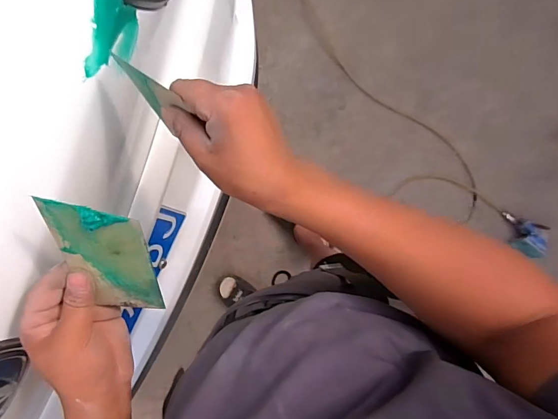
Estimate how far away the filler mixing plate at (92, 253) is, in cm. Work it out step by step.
Edges: (33, 198), (164, 308)
Physical size ≈ 13.9 cm
Size in pixels = √((164 − 33)² + (308 − 198)²) = 171 px
Focal length ≈ 390 px
Depth = focal length × physical size / size in pixels = 390 × 13.9 / 171 = 31.7 cm
